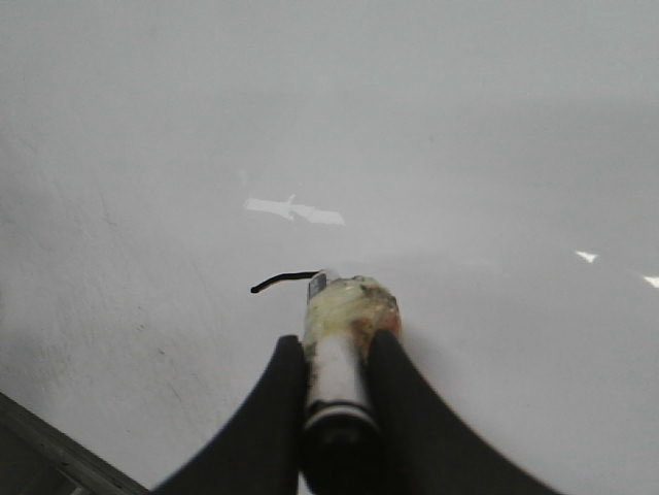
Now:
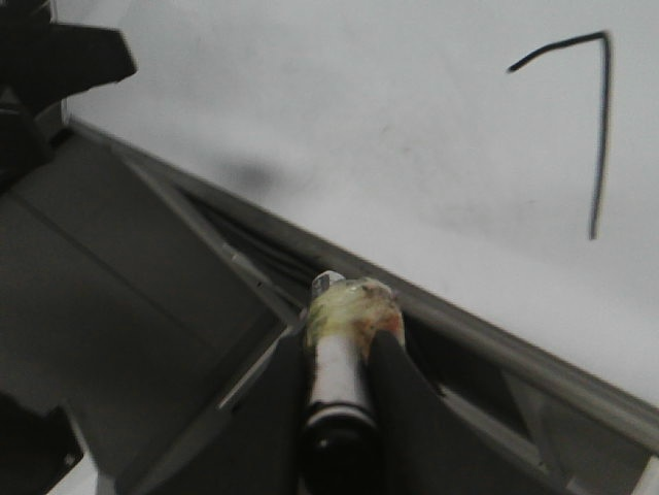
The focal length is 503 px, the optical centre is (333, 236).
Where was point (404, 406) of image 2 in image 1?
on the gripper
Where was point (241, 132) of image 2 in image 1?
out of view
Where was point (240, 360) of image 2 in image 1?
out of view
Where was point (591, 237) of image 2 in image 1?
hidden
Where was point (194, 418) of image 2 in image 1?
out of view
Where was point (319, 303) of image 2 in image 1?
moved
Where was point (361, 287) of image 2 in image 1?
moved
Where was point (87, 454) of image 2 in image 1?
out of view
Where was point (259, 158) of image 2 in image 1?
out of view
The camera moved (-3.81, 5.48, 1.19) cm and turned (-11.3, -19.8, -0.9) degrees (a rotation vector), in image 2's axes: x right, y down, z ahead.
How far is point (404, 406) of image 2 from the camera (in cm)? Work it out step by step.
In image 1: it moves with the camera, so can't triangulate
Estimated depth ≈ 8.1 cm
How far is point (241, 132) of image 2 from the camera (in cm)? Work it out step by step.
In image 1: out of view, so can't triangulate
Estimated depth ≈ 41.5 cm
